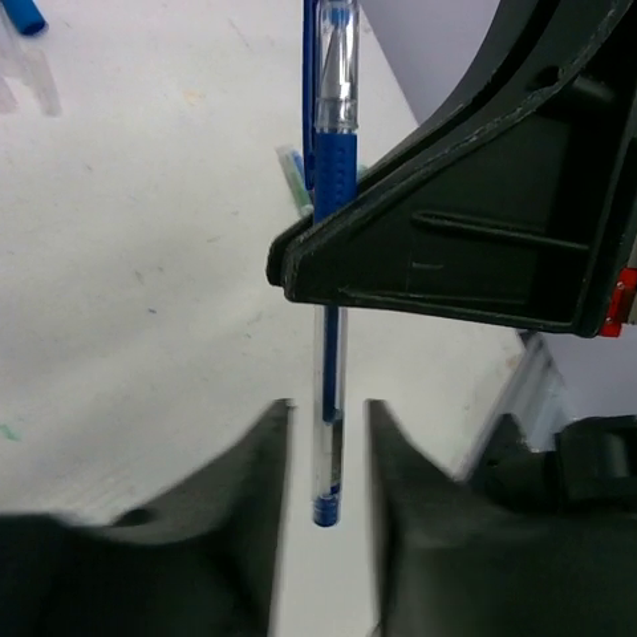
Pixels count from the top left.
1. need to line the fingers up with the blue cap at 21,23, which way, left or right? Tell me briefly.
Left!
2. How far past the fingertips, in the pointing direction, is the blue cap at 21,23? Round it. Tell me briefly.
Still 22 cm.
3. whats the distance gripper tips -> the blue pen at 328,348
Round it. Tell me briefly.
2 cm in a straight line.
